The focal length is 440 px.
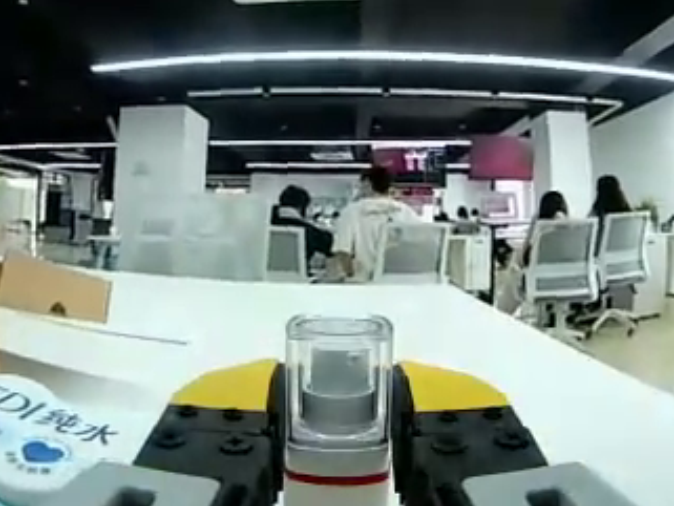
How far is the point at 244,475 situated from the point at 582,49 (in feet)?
16.399

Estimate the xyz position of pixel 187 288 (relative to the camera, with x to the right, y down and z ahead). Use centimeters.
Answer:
(-32.8, 8.8, 95.0)

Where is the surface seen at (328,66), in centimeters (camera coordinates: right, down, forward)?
(-7.9, -189.7, 423.8)

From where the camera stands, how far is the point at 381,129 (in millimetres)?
5025

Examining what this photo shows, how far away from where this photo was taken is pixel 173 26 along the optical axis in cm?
326.7

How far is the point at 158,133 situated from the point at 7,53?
2.084m

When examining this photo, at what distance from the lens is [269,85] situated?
4584 mm

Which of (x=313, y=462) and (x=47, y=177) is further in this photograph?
(x=47, y=177)

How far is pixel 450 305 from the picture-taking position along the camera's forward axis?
0.801 meters

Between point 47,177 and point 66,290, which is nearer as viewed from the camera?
point 66,290

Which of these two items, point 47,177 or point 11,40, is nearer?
point 11,40

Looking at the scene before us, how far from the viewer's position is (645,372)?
7.485 feet

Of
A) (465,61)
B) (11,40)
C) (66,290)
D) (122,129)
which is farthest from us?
(122,129)

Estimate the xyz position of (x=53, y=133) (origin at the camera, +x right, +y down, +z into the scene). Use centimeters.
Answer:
(-354.8, -133.5, 456.4)

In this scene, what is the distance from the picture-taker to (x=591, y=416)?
283 mm

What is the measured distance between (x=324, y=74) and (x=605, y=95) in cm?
369.4

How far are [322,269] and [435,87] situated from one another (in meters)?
2.908

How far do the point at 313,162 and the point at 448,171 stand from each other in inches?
70.64

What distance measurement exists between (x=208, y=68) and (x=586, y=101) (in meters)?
4.737

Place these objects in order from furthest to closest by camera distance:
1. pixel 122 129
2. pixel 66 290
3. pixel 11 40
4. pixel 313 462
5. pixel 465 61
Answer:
pixel 122 129, pixel 465 61, pixel 11 40, pixel 66 290, pixel 313 462

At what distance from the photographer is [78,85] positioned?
422.8cm

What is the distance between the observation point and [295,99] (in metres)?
4.827

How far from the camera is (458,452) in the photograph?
7.5 centimetres
